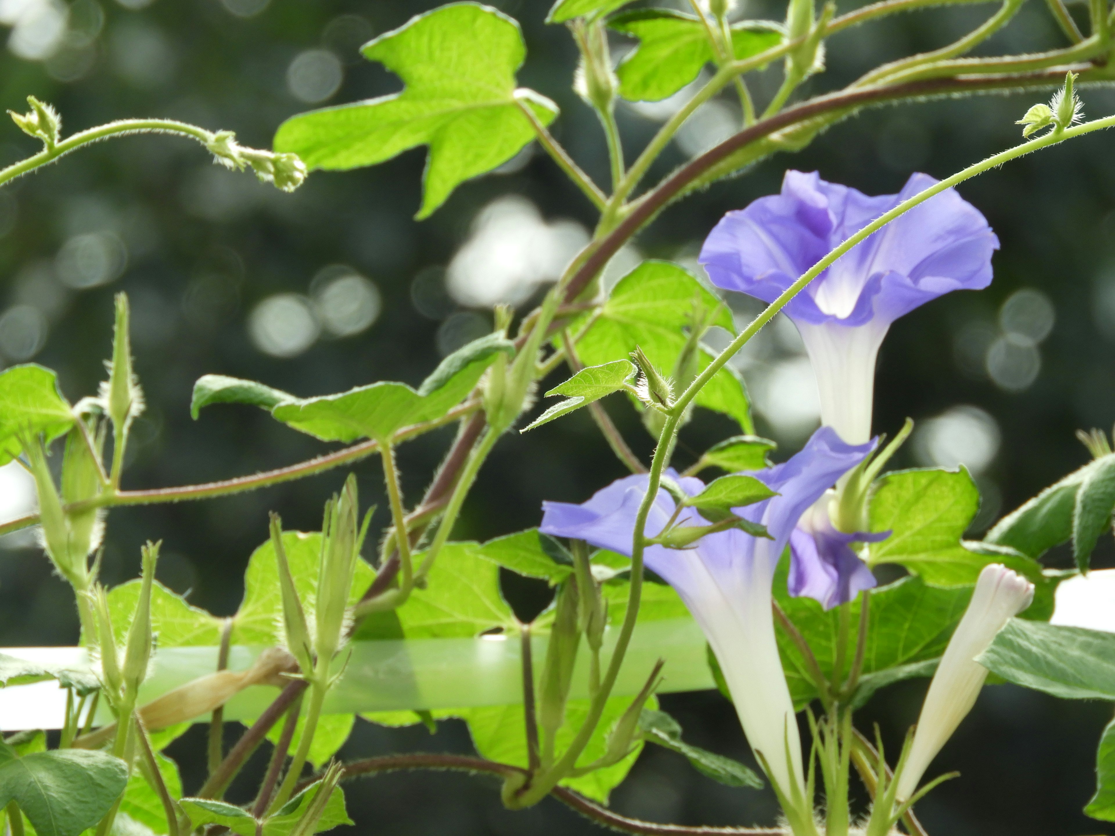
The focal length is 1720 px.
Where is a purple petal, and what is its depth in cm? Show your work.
Pixel: (863, 270)
Endpoints: (703, 250), (997, 248)
Apparent size = sqrt((997 - 703)^2 + (250 - 248)^2) = 294 px
Actual size: about 5.1 cm
Distance = focal length * actual size / apparent size = 1720 * 5.1 / 294 = 29.8 cm
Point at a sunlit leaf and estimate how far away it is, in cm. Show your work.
Pixel: (393, 399)
Endpoints: (294, 428), (511, 350)
Apparent size = sqrt((511 - 294)^2 + (428 - 350)^2) = 231 px
Actual size: about 3.8 cm
Distance = focal length * actual size / apparent size = 1720 * 3.8 / 231 = 28.3 cm
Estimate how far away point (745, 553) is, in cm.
28.3
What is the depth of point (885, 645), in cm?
32.2
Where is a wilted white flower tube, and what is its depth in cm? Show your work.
Pixel: (962, 668)
Endpoints: (900, 797), (1009, 570)
Apparent size = sqrt((1009 - 900)^2 + (797 - 570)^2) = 252 px
Actual size: about 4.0 cm
Distance = focal length * actual size / apparent size = 1720 * 4.0 / 252 = 27.3 cm
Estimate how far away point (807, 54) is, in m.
0.324
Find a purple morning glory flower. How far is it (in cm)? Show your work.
Pixel: (733, 578)
Endpoints: (676, 474), (803, 792)
Apparent size = sqrt((803 - 676)^2 + (792 - 474)^2) = 342 px
Actual size: about 5.6 cm
Distance = focal length * actual size / apparent size = 1720 * 5.6 / 342 = 28.2 cm
